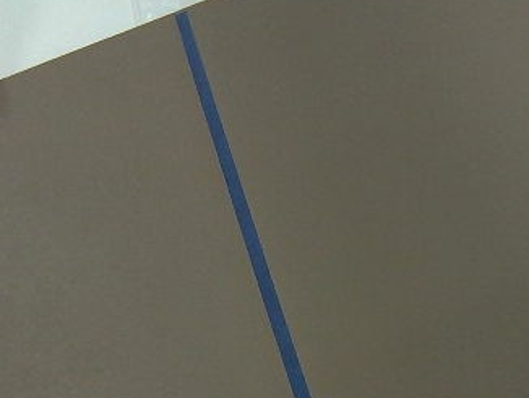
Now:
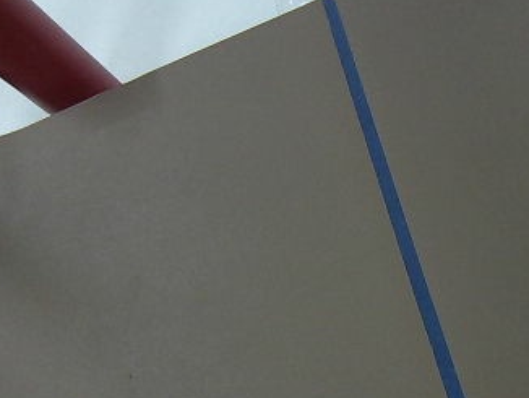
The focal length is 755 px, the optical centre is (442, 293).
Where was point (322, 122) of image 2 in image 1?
[172, 133]
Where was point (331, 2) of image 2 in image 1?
[184, 17]
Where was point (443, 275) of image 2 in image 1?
[290, 279]
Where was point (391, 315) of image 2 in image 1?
[240, 319]
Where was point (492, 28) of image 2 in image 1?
[338, 46]
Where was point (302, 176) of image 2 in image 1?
[152, 185]
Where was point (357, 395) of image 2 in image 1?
[206, 397]
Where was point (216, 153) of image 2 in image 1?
[65, 162]
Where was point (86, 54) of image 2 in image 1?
out of view
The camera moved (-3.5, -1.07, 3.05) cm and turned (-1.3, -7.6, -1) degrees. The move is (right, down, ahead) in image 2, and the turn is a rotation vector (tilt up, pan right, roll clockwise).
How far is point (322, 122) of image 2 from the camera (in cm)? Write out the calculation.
Same point in image 1: (172, 133)
Lens distortion: small
With the camera's turn undone = (172, 133) rotated by (1.3, 7.6, 1) degrees = (282, 118)
Parallax in x = 282 − 322 = -40 px
Pixels from centre = 282 − 442 = -160 px
Depth = (focal length × move right − pixels from centre × move ahead) ÷ parallax = (755 × (-3.5) − (-160) × 3.05) ÷ (-40) = (-2642.5 − (-488)) ÷ (-40) = -2154.5 ÷ (-40) = 53.9 cm
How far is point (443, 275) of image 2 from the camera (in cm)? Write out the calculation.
Same point in image 1: (290, 279)
Lens distortion: small
With the camera's turn undone = (290, 279) rotated by (1.3, 7.6, 1) degrees = (392, 260)
Parallax in x = 392 − 443 = -51 px
Pixels from centre = 392 − 442 = -50 px
Depth = (focal length × move right − pixels from centre × move ahead) ÷ parallax = (755 × (-3.5) − (-50) × 3.05) ÷ (-51) = (-2642.5 − (-152.5)) ÷ (-51) = -2490 ÷ (-51) = 48.8 cm
